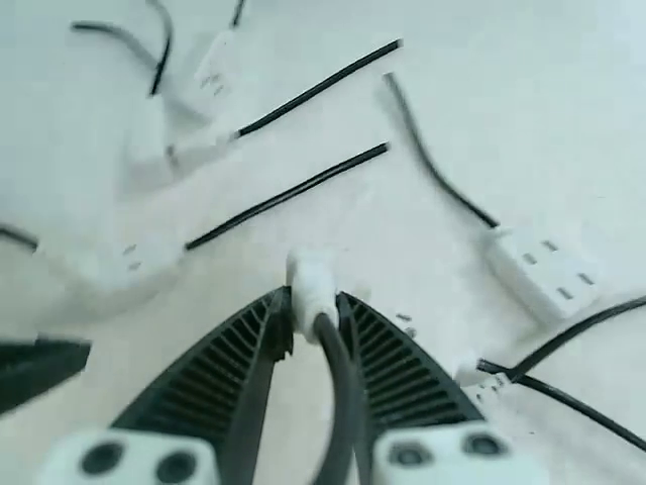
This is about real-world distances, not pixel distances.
the spot at pixel (128, 437) to the spot at pixel (574, 445) straight line ... 187 mm
the spot at pixel (319, 133) to the spot at pixel (185, 241) straight line ... 106 mm
the spot at pixel (457, 266) to the spot at pixel (104, 420) straight line ... 192 mm
the spot at pixel (128, 437) camera depth ... 75 mm
the spot at pixel (314, 313) distance to camera ... 125 mm
